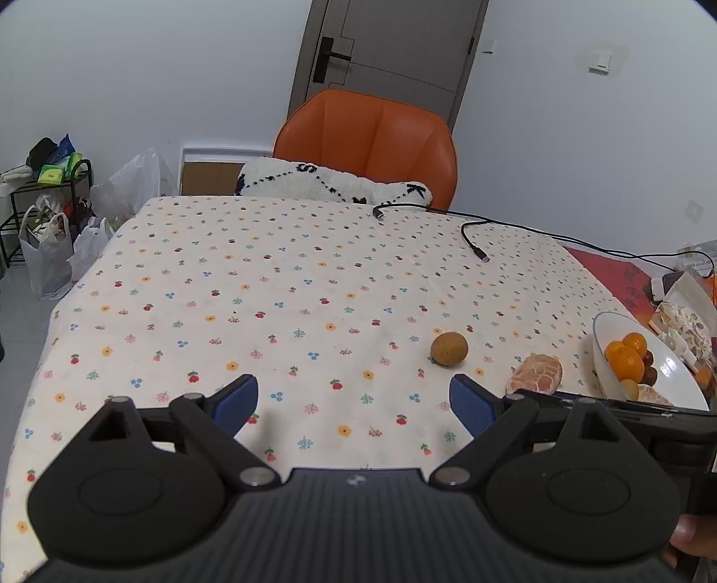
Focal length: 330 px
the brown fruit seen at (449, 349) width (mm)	28
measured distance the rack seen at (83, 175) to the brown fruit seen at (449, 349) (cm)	172
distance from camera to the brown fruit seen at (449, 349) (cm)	23
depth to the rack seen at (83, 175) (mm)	1094
